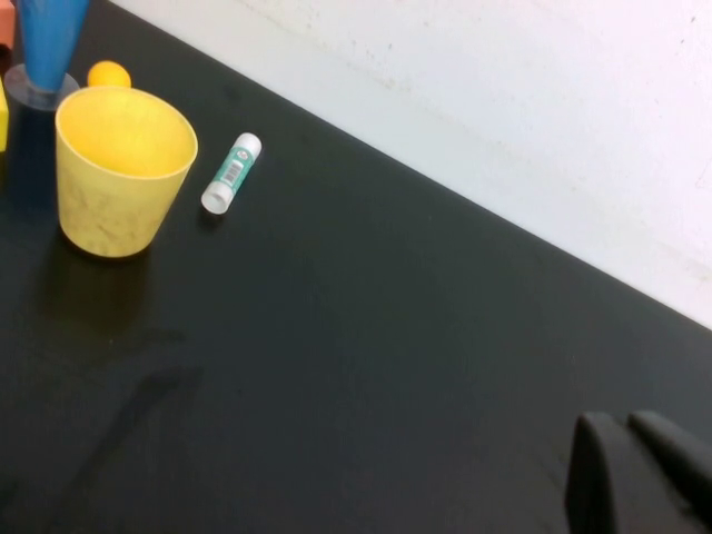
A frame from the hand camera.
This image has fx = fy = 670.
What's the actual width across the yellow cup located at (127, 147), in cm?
About 7.3cm, judging by the image.
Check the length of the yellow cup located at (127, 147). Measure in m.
I make the yellow cup located at (127, 147) about 0.105m.
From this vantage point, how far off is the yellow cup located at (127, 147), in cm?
Somewhere near 43.9cm.
